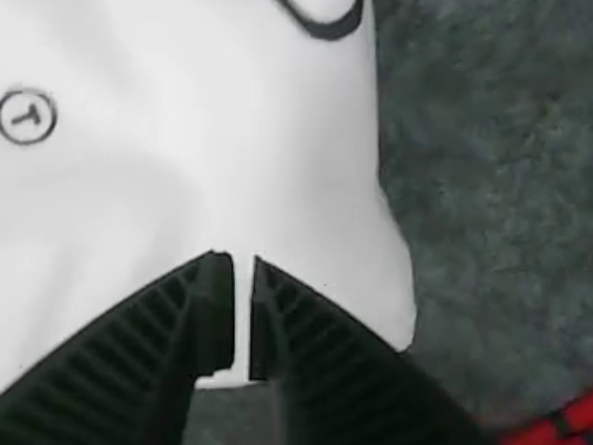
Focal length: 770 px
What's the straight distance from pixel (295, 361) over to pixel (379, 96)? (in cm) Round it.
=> approx 9 cm
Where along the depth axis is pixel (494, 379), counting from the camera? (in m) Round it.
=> The camera is 0.21 m from pixel (494, 379).
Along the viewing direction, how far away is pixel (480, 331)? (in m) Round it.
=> 0.20 m, roughly.
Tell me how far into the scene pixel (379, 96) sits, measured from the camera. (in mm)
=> Approximately 178 mm.
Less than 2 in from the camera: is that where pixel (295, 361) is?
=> No.
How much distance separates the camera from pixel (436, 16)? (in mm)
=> 173 mm from the camera.
